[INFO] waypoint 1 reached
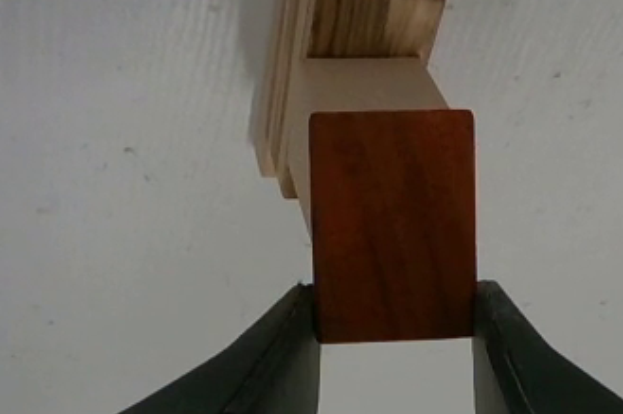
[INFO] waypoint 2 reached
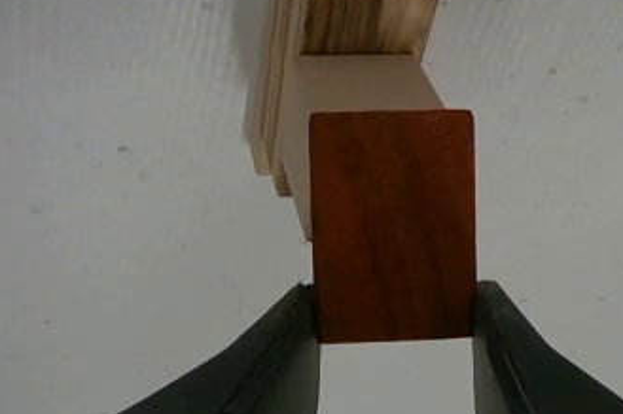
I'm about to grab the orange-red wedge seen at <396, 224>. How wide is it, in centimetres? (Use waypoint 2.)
2.9 centimeters.
